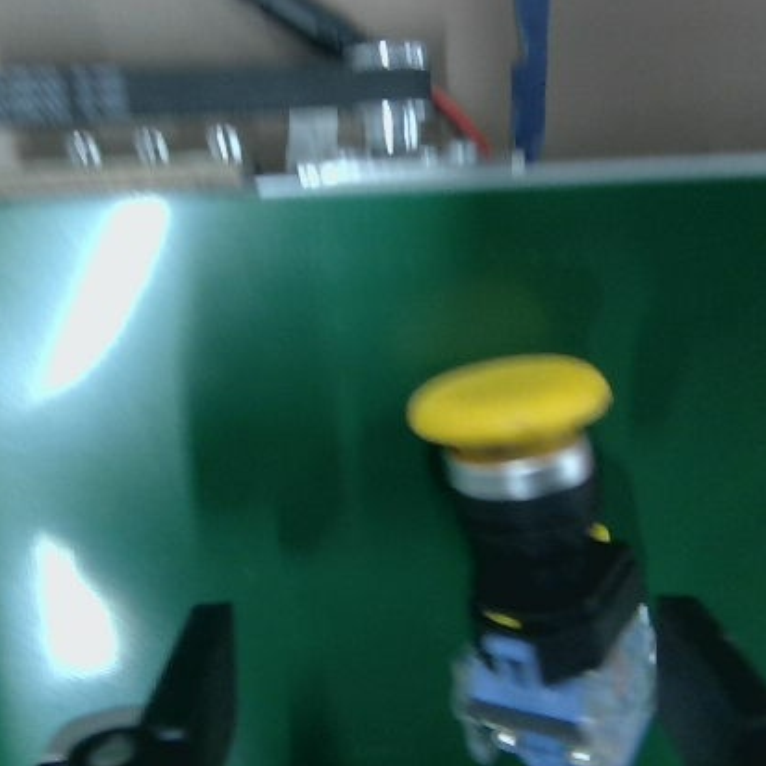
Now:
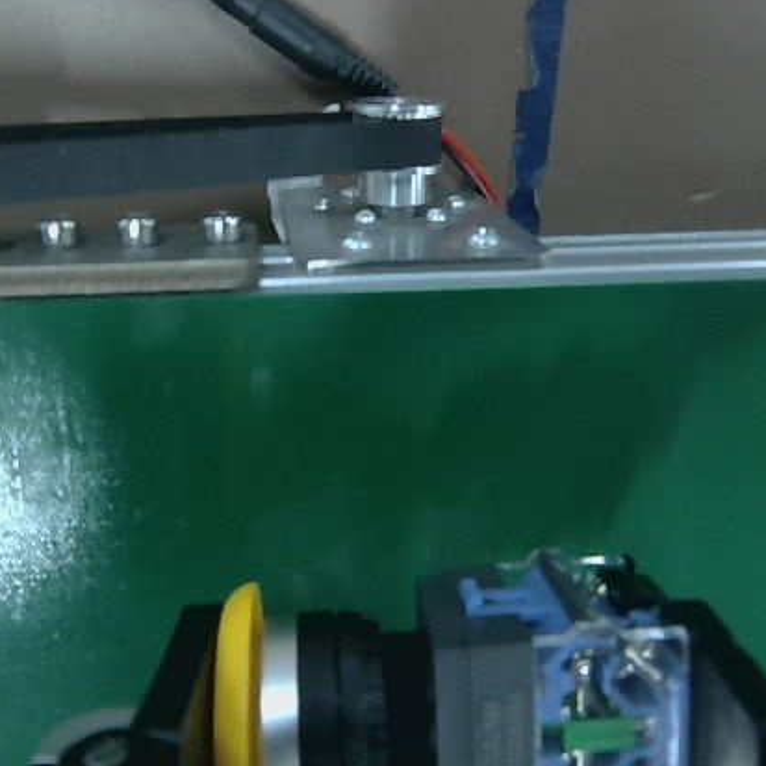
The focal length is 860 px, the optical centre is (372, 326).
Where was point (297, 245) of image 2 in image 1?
[296, 164]
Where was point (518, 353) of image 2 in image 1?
[498, 255]
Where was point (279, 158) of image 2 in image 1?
[281, 94]
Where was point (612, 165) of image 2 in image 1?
[604, 130]
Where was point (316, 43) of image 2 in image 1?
[320, 18]
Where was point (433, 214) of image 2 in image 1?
[424, 151]
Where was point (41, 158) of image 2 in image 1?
[72, 85]
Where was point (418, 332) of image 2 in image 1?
[404, 234]
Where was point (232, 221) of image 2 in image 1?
[237, 141]
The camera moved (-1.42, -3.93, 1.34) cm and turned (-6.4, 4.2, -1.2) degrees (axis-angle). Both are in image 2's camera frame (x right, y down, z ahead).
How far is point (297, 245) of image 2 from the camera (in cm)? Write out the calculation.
Same point in image 1: (296, 164)
Lens distortion: small
Corrected for the turn = (296, 164) rotated by (6.4, -4.2, 1.2) degrees = (233, 58)
Disparity in y = 58 - 245 = -187 px
Pixels from centre = 58 - 326 = -268 px
Depth = (focal length · move down - pixels from centre · move ahead) / disparity = (860 · (-3.93) - (-268) · 1.34) / (-187) = (-3379.8 - (-359.12)) / (-187) = -3020.68 / (-187) = 16.2 cm
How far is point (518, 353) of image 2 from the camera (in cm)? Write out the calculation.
Same point in image 1: (498, 255)
Lens distortion: small
Corrected for the turn = (498, 255) rotated by (6.4, -4.2, 1.2) degrees = (438, 160)
Disparity in y = 160 - 353 = -193 px
Pixels from centre = 160 - 326 = -166 px
Depth = (focal length · move down - pixels from centre · move ahead) / disparity = (860 · (-3.93) - (-166) · 1.34) / (-193) = (-3379.8 - (-222.44)) / (-193) = -3157.36 / (-193) = 16.4 cm
